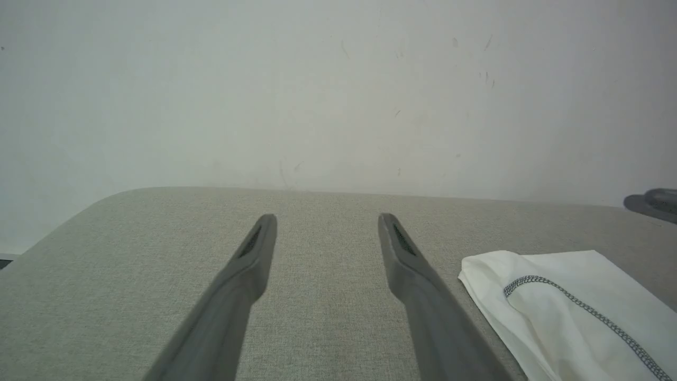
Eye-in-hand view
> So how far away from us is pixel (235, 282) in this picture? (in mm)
~74 millimeters.
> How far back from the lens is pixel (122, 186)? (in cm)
~58.4 centimeters.
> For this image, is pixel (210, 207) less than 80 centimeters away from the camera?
Yes.
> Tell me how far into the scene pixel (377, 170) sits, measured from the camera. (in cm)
~58.9 centimeters.
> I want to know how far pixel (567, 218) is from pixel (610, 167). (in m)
~0.350 meters.
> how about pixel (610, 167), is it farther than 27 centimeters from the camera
Yes.
